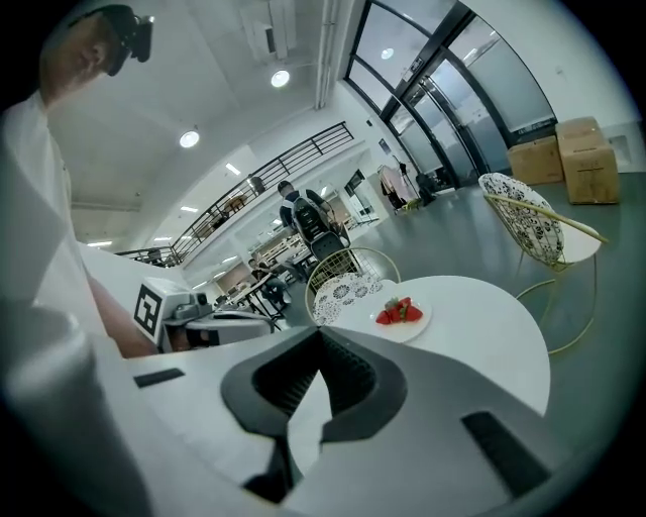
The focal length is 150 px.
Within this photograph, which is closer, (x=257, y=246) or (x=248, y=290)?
(x=248, y=290)

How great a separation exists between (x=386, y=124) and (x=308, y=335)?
5.006 metres

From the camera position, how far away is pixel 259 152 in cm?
387.2

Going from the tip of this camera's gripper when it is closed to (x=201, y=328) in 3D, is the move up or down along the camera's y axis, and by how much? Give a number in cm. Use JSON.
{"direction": "down", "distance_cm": 3.7}

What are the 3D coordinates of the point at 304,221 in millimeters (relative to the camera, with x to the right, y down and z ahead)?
(-197, -363, 1567)

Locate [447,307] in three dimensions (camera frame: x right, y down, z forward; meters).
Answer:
(0.255, 0.105, 0.253)

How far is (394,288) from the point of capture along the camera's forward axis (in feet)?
1.411

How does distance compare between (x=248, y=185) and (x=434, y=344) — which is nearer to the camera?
(x=434, y=344)

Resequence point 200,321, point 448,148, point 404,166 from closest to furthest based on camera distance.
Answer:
point 200,321
point 448,148
point 404,166

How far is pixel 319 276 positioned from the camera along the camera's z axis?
98.2cm

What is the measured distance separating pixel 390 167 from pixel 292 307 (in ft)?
14.441

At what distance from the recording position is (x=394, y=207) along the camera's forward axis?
398.6cm

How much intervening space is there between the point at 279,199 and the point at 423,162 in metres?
4.058

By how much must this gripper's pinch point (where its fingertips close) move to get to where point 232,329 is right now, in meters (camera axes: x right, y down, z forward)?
(-0.103, 0.037, 0.053)

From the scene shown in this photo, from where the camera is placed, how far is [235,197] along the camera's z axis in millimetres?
4235

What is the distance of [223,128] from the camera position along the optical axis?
2.965 metres

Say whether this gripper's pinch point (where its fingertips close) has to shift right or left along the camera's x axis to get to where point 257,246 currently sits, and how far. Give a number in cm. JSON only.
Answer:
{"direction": "left", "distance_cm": 210.5}

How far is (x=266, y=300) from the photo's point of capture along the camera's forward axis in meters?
2.939

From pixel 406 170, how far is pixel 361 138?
174.2 cm

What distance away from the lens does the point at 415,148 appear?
3.049 meters

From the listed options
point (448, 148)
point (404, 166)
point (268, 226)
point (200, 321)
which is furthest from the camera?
point (268, 226)

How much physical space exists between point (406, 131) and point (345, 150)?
1796mm

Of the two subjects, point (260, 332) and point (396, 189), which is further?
point (396, 189)

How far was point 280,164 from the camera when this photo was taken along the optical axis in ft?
13.325

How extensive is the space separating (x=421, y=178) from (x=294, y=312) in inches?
165.24

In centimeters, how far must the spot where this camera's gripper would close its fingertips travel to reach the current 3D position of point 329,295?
80.5

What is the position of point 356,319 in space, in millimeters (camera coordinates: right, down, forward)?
(96, 180, 409)
